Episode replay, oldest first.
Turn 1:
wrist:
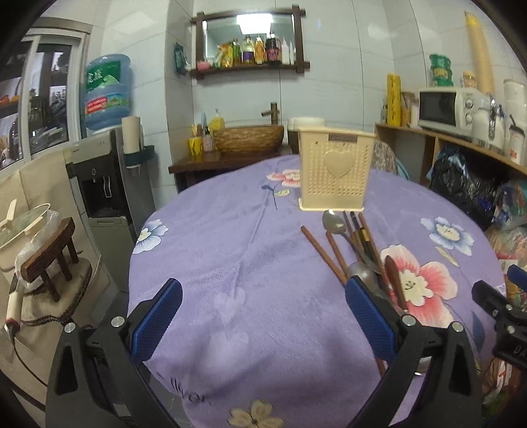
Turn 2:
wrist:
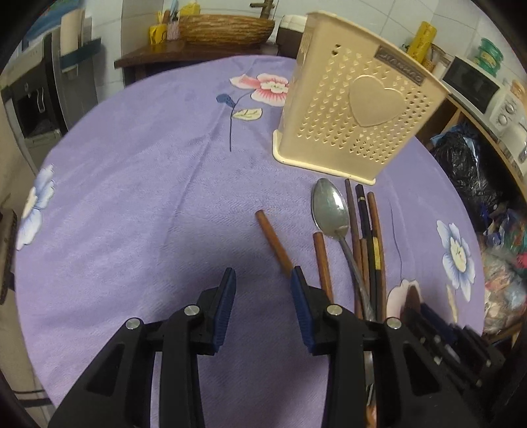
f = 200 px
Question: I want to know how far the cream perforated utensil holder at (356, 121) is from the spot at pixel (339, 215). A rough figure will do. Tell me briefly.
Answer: Around 9 cm.

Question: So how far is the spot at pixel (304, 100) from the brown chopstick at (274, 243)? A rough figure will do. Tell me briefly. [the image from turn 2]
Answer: Best guess: 12 cm.

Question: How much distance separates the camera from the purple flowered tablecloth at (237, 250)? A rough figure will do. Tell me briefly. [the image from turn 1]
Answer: Maybe 28 cm.

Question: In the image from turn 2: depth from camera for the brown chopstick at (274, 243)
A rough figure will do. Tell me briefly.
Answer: Somewhere near 15 cm.

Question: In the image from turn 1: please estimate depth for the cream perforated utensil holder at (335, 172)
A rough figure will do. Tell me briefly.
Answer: Close to 34 cm.

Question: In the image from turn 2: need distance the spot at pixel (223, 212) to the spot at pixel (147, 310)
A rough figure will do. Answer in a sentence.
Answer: It's about 9 cm.

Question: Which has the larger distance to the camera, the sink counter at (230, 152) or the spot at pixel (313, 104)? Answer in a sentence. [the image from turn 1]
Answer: The spot at pixel (313, 104) is further away.

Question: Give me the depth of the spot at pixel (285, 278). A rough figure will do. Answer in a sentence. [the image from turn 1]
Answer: It's roughly 23 cm from the lens.

